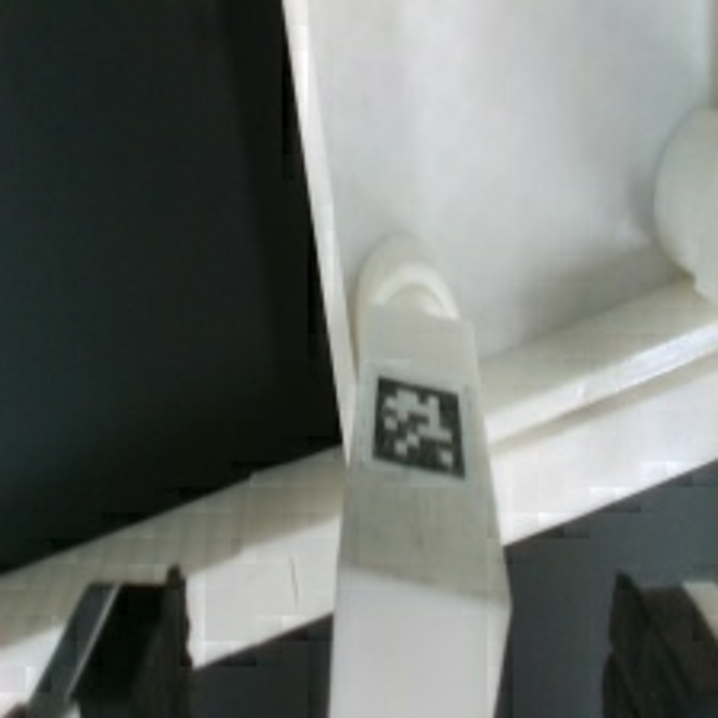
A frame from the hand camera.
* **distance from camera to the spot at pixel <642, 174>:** 7.3 inches
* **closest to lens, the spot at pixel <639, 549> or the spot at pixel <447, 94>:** The spot at pixel <447, 94>
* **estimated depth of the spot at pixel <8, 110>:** 6.3 inches
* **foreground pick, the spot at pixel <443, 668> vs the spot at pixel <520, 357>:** The spot at pixel <443, 668>
